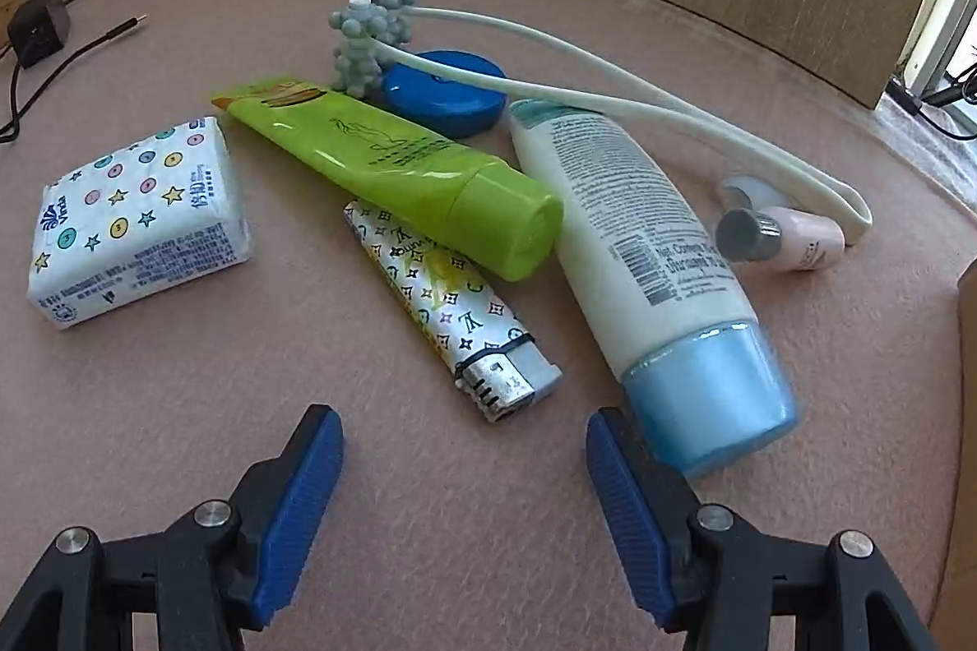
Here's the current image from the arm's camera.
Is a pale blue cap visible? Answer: yes
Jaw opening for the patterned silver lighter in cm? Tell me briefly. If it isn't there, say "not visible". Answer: 2.2 cm, roughly.
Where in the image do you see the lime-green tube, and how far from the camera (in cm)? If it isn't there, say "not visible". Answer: (395,167), 14.0 cm
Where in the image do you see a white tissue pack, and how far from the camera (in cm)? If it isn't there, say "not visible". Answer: (140,224), 12.5 cm
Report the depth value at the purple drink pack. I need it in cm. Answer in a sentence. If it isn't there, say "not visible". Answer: not visible
